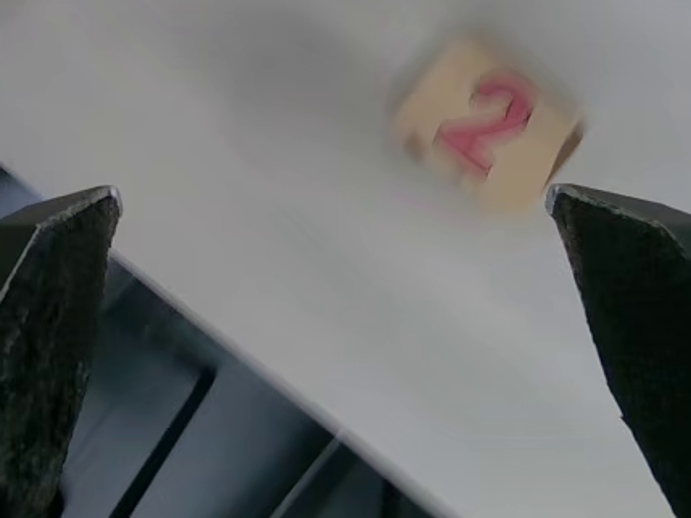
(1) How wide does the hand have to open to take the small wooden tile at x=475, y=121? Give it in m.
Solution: about 0.036 m
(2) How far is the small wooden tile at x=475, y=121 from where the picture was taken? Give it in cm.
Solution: about 14.1 cm
